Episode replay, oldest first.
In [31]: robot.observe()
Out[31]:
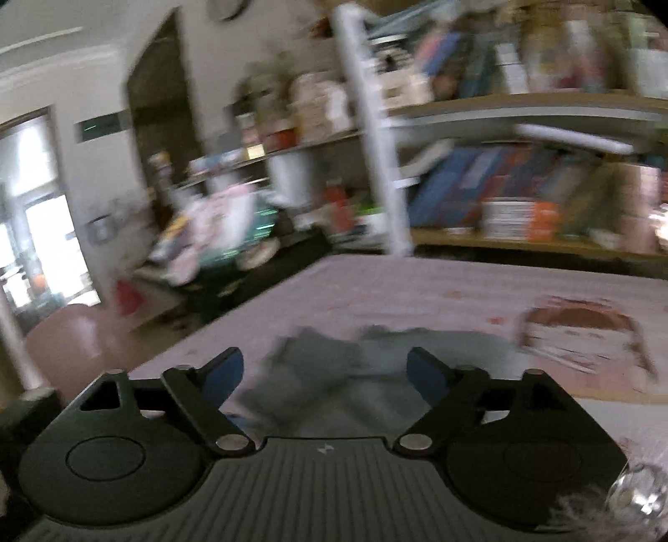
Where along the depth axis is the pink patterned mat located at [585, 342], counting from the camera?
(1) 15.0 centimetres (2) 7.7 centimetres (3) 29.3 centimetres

(3)

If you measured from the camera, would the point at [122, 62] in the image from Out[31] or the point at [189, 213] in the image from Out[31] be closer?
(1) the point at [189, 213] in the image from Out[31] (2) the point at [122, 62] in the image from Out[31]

(1)

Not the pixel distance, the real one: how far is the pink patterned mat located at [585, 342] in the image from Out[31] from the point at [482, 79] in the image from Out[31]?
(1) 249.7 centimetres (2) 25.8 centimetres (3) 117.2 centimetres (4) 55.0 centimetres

(4)

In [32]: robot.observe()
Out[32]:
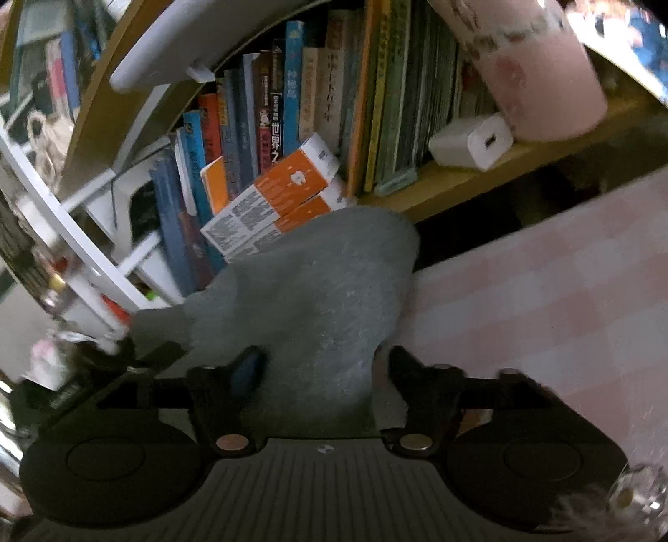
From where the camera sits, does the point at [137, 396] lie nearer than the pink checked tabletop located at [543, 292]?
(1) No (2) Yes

(2)

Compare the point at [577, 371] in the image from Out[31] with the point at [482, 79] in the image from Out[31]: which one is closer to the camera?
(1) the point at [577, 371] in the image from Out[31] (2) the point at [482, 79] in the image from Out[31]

(1)

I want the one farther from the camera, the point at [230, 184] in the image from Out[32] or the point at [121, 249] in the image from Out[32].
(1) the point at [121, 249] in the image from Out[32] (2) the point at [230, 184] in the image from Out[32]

(1)

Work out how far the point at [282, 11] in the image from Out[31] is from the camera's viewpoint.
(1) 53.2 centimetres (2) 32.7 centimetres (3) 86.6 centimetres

(3)

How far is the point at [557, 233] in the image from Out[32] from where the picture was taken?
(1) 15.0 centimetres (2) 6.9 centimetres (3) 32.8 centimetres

(1)

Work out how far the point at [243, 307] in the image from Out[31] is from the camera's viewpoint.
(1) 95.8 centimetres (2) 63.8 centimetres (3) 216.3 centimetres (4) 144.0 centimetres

(2)

